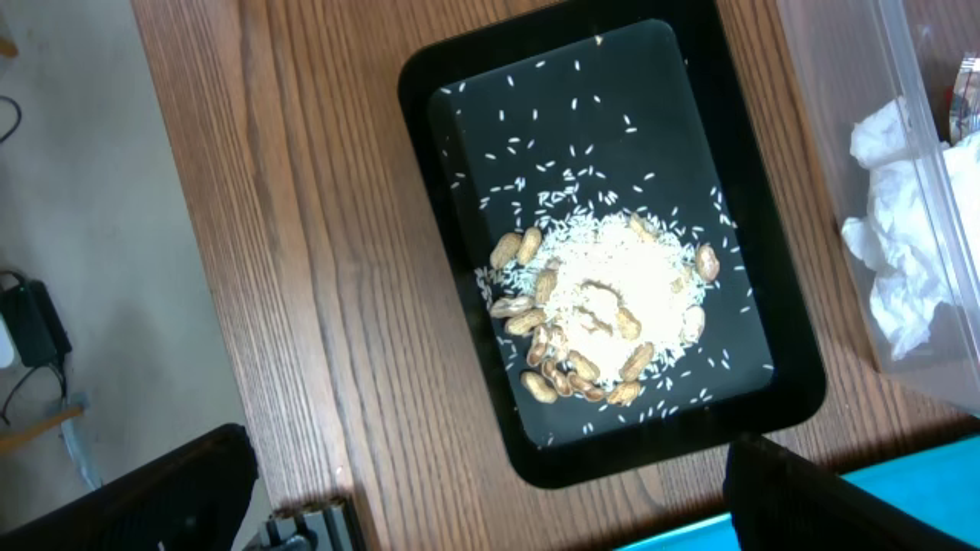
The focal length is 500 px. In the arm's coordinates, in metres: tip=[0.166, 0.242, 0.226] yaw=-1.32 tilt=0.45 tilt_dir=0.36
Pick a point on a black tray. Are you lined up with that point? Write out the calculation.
Black tray: pixel (692, 146)
Going straight down, the gripper lands at: (507, 324)
Gap right in the picture ≈ 0.116 m
Gap up in the picture ≈ 0.116 m
Picture right, in the arm's axes = (cos(yaw), sin(yaw)) = (cos(-1.32), sin(-1.32)) = (0.248, -0.969)
Picture up, in the arm's axes = (-sin(yaw), cos(yaw)) = (0.969, 0.248)
Move = gap right · picture right + gap up · picture up = 0.116 · (0.248, -0.969) + 0.116 · (0.969, 0.248) = (0.141, -0.084) m
New position = tip + move = (0.166, 0.242) + (0.141, -0.084) = (0.307, 0.158) m
Distance to move = √(0.141² + (-0.084)²) = 0.164 m
Lined up (within 0.02 m)? 0.164 ≥ 0.02, so no
